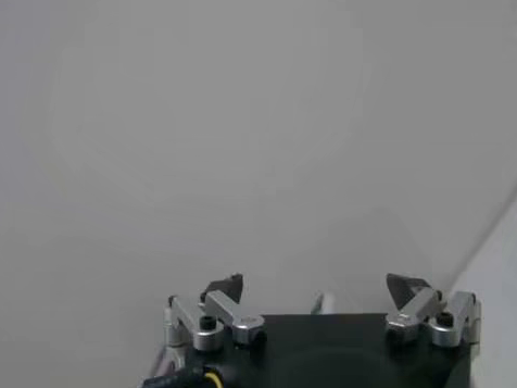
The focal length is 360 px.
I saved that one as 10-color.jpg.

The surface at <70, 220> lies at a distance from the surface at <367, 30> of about seven hundred fifty-three millimetres.
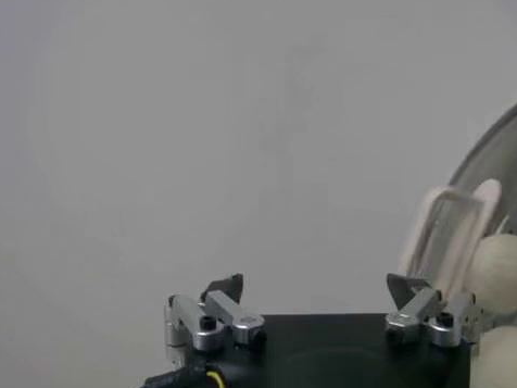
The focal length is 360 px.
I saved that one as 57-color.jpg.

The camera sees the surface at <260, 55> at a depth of five hundred sixty-one millimetres.
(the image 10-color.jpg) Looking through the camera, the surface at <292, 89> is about six hundred seventy millimetres away.
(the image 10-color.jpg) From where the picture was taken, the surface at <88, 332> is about nine hundred thirty millimetres away.
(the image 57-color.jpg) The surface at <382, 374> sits one hundred twenty-eight millimetres from the camera.
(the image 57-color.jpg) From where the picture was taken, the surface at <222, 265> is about five hundred eighty-one millimetres away.
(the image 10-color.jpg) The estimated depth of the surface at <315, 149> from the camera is six hundred eighty-four millimetres.
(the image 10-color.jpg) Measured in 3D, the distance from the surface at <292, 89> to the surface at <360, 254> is three hundred forty-seven millimetres.
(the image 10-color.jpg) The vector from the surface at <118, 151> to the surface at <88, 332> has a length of four hundred sixty-six millimetres.
